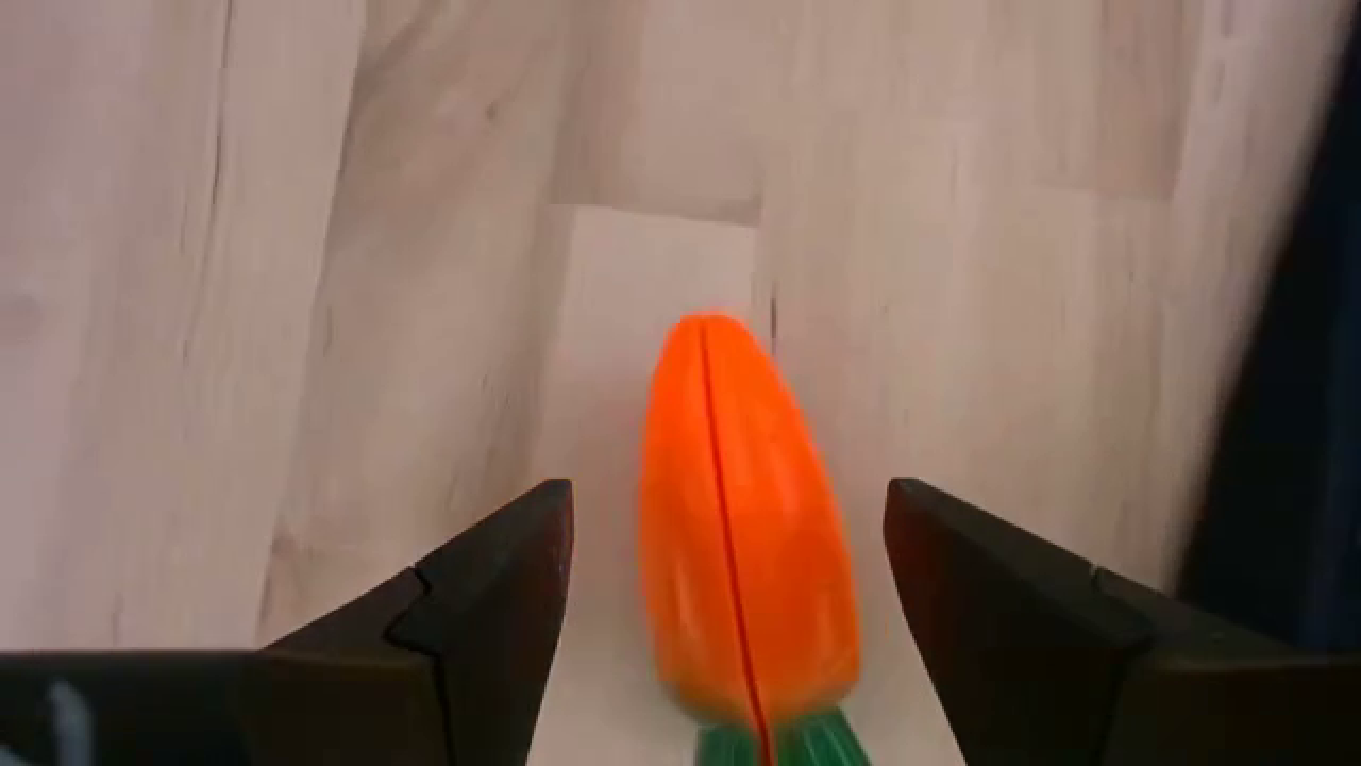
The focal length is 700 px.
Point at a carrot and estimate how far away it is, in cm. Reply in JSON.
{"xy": [749, 530], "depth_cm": 11.7}
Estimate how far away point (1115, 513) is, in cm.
14.7
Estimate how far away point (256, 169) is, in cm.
15.1
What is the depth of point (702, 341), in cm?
12.8
